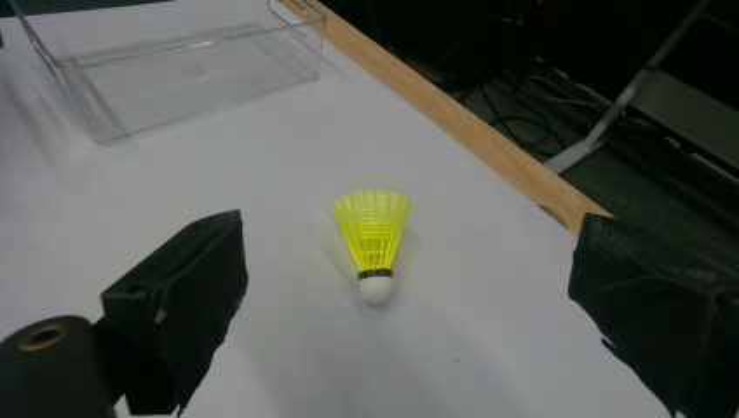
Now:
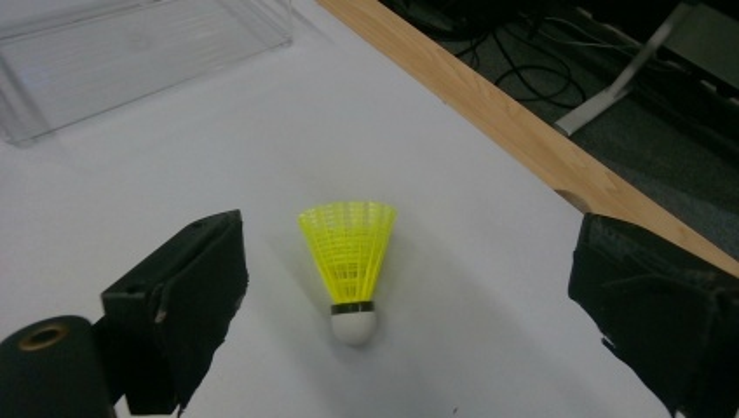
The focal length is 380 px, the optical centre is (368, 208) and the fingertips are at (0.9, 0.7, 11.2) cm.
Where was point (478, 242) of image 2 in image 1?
[475, 239]
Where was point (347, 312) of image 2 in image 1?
[372, 276]
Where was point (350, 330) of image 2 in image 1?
[375, 290]
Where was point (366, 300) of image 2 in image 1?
[388, 268]
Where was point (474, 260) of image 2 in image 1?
[472, 252]
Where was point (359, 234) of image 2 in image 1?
[384, 215]
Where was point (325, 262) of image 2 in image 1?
[355, 237]
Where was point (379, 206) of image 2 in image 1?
[399, 195]
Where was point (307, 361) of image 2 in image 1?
[337, 317]
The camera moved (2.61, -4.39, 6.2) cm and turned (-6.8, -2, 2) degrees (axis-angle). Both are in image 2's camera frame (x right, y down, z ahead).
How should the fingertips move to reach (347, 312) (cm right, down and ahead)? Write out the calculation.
In image 1: (372, 276)
Lens distortion: small
With the camera's turn undone = (372, 276) rotated by (6.8, 2, -2) degrees = (387, 230)
Disparity in y = 230 - 312 = -82 px
Pixels from centre = 230 - 208 = 22 px
Depth = (focal length · move down - pixels from centre · move ahead) / disparity = (380 · (-4.39) - 22 · 6.2) / (-82) = (-1668.2 - 136.4) / (-82) = -1804.6 / (-82) = 22.0 cm
Right of the camera = (x - centre x) · depth / focal length = (347 - 368) · 22.0 / 380 = -1.2 cm
Down from the camera = (y - centre y) · depth / focal length = (312 - 208) · 22.0 / 380 = 6.0 cm
Offset = (right, down, depth) - fingertips = (-1.2, 6.0, 22.0) - (0.9, 0.7, 11.2) = (-2.1, 5.3, 10.8) cm
If I closed now, would that point be between the fingertips? no
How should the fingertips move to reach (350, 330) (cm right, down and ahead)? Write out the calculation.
In image 1: (375, 290)
Lens distortion: small
With the camera's turn undone = (375, 290) rotated by (6.8, 2, -2) degrees = (390, 243)
Disparity in y = 243 - 330 = -87 px
Pixels from centre = 243 - 208 = 35 px
Depth = (focal length · move down - pixels from centre · move ahead) / disparity = (380 · (-4.39) - 35 · 6.2) / (-87) = (-1668.2 - 217) / (-87) = -1885.2 / (-87) = 21.7 cm
Right of the camera = (x - centre x) · depth / focal length = (350 - 368) · 21.7 / 380 = -1.0 cm
Down from the camera = (y - centre y) · depth / focal length = (330 - 208) · 21.7 / 380 = 7.0 cm
Offset = (right, down, depth) - fingertips = (-1.0, 7.0, 21.7) - (0.9, 0.7, 11.2) = (-1.9, 6.3, 10.5) cm
If I closed now, would that point be between the fingertips? no
